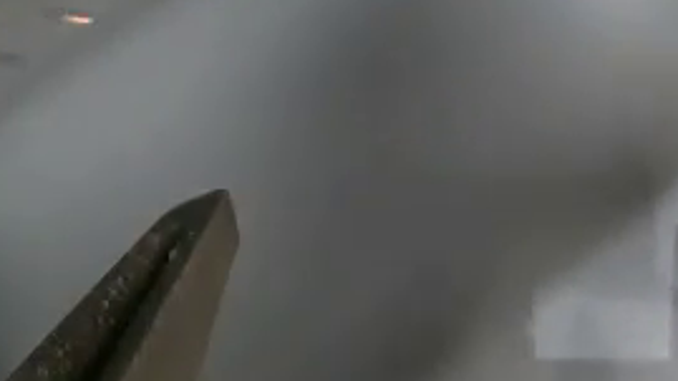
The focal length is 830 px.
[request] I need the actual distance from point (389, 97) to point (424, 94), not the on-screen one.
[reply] 0.011 meters
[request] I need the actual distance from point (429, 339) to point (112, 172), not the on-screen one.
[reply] 0.114 meters
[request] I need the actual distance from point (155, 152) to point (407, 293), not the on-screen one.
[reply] 0.093 meters
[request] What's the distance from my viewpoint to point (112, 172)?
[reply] 0.271 meters
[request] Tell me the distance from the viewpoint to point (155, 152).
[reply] 0.269 meters
